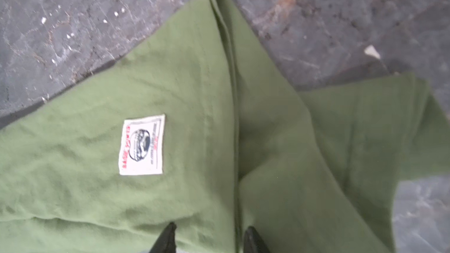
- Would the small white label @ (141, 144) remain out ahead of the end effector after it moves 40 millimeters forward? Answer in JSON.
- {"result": true}
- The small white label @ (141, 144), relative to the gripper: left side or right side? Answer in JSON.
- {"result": "left"}
